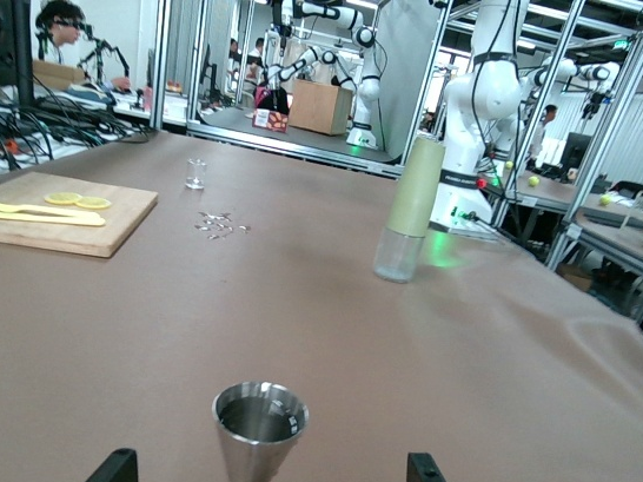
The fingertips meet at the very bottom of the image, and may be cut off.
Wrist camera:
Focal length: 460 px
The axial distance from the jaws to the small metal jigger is 8.1 centimeters.
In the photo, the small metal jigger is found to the left of the gripper.
